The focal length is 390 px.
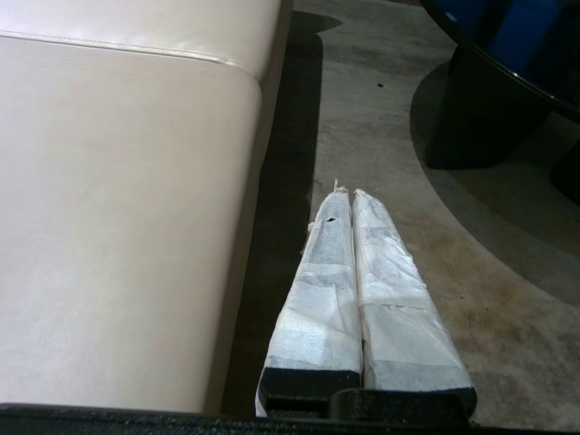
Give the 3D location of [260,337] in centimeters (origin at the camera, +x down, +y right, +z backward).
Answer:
(22.8, -5.5, -73.9)

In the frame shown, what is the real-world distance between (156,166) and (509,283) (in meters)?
0.801

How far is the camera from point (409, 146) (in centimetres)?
108.4

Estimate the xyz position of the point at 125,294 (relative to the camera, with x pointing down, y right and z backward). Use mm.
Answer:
(59, -124, -301)

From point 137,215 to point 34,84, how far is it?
0.749 feet

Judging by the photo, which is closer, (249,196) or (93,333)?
(93,333)

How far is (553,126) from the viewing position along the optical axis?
1182 millimetres

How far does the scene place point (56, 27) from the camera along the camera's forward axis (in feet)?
1.720

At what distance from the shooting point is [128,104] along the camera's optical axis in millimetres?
438

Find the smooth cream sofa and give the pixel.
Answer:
(77, 180)

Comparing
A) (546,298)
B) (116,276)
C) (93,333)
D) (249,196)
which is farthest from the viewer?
(546,298)

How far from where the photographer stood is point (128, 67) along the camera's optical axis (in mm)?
482

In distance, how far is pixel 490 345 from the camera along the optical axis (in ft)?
2.484

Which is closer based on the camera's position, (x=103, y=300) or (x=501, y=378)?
(x=103, y=300)

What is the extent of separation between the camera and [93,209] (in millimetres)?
345

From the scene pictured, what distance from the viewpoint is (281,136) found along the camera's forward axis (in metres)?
1.063

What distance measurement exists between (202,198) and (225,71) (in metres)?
0.217
